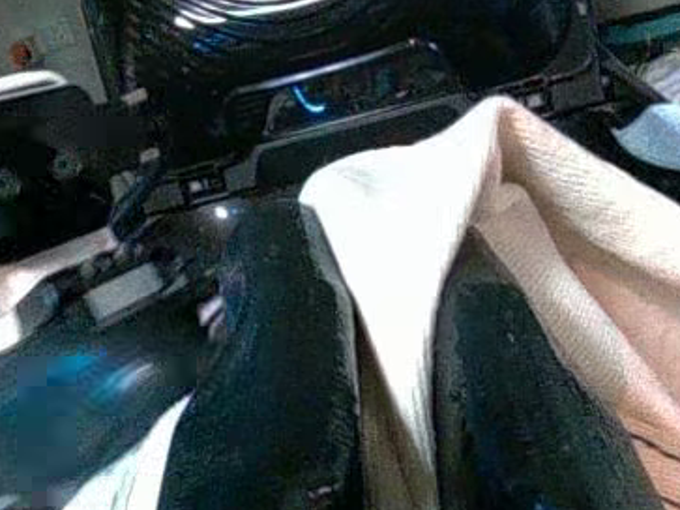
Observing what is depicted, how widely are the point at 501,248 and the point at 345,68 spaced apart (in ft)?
2.16

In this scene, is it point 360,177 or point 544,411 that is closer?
point 544,411

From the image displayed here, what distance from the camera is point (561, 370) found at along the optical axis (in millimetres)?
66

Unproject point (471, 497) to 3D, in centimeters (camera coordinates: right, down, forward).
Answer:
(1.0, 1.9, 6.2)

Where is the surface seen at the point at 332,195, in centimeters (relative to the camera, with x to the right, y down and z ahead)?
(-0.1, -0.7, 8.8)

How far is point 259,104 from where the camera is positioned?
742 millimetres

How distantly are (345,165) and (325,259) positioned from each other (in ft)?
0.07

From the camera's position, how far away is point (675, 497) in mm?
89

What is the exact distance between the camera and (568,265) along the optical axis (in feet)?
0.31

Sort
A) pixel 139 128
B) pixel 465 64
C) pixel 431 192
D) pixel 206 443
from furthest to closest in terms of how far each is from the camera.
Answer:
pixel 465 64
pixel 139 128
pixel 431 192
pixel 206 443

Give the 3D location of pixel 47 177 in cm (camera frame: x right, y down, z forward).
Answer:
(-7.7, -2.1, 19.6)

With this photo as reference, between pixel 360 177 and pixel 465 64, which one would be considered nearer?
pixel 360 177

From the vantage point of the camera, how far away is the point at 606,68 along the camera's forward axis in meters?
0.68

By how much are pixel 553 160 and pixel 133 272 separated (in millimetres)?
148

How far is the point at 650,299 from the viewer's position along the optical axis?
0.317ft

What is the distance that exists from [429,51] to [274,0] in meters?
0.16

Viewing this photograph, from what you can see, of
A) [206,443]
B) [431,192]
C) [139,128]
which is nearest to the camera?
[206,443]

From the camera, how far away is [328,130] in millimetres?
726

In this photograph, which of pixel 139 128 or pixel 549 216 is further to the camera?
pixel 139 128

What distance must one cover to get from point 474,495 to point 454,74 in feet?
2.24

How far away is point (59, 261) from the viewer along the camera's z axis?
204 millimetres

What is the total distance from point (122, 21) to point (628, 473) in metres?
0.77

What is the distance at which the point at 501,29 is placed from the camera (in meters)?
0.68
